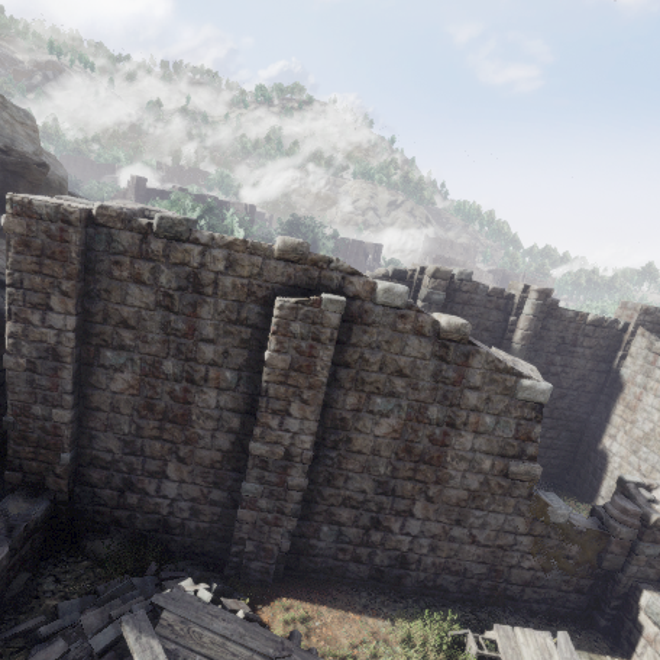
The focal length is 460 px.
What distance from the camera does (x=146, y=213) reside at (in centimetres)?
1294

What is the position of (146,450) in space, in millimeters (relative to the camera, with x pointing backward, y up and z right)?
(-9837, -2675, -4039)

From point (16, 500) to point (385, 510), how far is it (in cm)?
786

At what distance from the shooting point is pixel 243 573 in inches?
396

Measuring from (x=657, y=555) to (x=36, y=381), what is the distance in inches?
565

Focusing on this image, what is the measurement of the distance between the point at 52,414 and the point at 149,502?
2.87 meters

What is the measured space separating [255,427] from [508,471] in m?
5.81

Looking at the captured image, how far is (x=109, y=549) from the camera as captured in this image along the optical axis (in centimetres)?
959

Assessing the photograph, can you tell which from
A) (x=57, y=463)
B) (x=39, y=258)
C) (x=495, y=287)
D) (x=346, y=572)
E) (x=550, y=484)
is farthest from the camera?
(x=550, y=484)

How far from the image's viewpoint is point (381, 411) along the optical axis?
996cm

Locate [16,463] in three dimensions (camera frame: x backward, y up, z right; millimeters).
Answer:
(-9417, -2867, -6694)

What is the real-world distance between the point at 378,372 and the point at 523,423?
3485 mm

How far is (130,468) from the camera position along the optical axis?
9.92m

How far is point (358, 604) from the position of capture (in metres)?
10.2

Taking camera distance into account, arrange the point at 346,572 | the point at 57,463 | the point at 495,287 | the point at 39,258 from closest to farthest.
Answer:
the point at 39,258, the point at 57,463, the point at 346,572, the point at 495,287

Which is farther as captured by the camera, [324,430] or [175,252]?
[324,430]

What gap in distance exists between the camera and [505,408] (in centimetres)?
1015

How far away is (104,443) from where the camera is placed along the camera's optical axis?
9.77 meters

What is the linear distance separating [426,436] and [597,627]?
6923mm

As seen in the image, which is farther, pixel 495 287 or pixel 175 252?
pixel 495 287

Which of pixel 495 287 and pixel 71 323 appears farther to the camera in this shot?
pixel 495 287

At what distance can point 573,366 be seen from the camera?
20.1 meters

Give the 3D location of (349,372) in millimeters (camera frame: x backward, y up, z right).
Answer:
(-9726, -931, 391)
